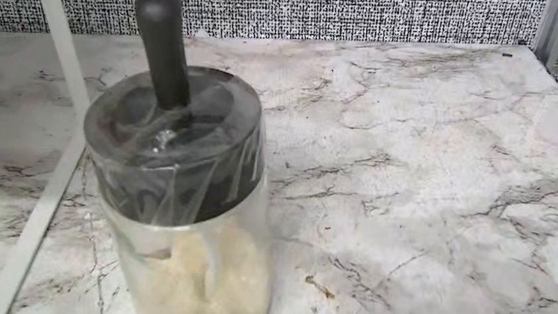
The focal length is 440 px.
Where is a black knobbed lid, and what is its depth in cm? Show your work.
Pixel: (172, 129)
Edge pixels: (96, 173), (222, 71)
Size in the image = √((222 − 96)² + (173 − 71)²) = 162 px
Actual size ≈ 5.7 cm
Distance = focal length × actual size / size in the image = 440 × 5.7 / 162 = 15.5 cm
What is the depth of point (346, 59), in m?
0.434
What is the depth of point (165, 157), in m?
0.142
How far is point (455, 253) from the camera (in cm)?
26.0
